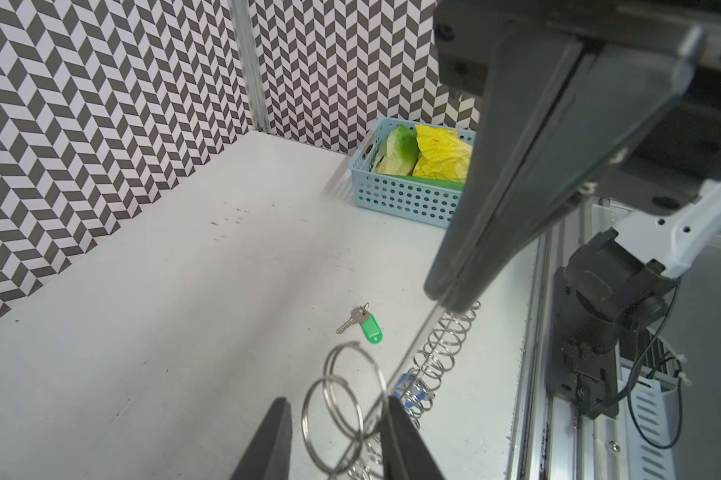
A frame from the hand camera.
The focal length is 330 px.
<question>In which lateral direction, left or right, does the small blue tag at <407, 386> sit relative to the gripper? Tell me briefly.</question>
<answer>right</answer>
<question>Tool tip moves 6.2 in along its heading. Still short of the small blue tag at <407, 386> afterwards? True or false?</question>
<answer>true</answer>
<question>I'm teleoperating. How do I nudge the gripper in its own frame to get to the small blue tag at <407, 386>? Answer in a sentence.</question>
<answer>It's 4.0 in right, 10.2 in down and 8.2 in forward in the gripper's frame.</answer>
